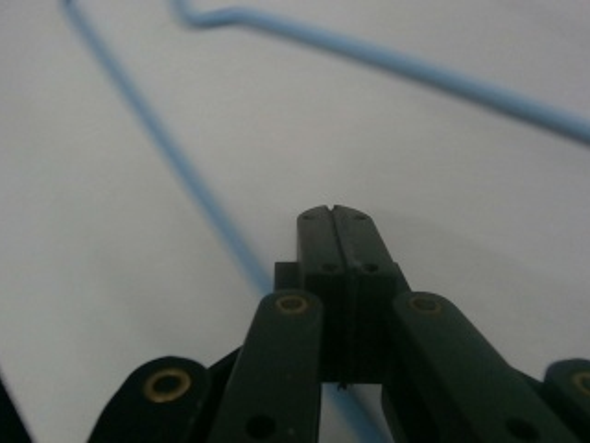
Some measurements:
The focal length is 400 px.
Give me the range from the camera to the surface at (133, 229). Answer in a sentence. Looking through the camera, the surface at (133, 229) is about 13.4 cm away.
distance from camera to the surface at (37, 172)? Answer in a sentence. The z-distance from the camera to the surface at (37, 172) is 15.2 cm.
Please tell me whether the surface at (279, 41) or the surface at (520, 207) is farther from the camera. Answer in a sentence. Between the surface at (279, 41) and the surface at (520, 207), the greater distance from the camera belongs to the surface at (279, 41).
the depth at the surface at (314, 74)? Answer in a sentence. The estimated depth of the surface at (314, 74) from the camera is 12.7 cm.
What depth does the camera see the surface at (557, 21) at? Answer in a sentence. In camera coordinates, the surface at (557, 21) has a depth of 10.9 cm.
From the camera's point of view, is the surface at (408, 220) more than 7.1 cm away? yes
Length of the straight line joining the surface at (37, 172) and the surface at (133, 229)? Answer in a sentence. distance from the surface at (37, 172) to the surface at (133, 229) is roughly 5.3 cm
